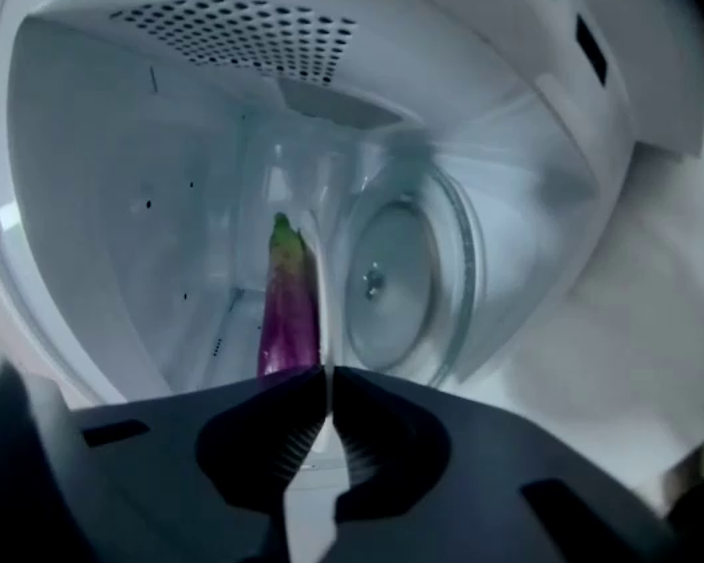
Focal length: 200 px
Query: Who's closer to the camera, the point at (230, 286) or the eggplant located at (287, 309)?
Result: The eggplant located at (287, 309).
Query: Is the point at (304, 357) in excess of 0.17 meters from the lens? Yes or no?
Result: No.
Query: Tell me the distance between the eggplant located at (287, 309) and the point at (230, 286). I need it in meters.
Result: Approx. 0.221 meters.
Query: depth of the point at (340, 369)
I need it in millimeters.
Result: Approx. 106 millimeters.
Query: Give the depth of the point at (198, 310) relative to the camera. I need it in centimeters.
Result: Approx. 21.2 centimeters.
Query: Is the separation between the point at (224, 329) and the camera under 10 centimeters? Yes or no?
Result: No.
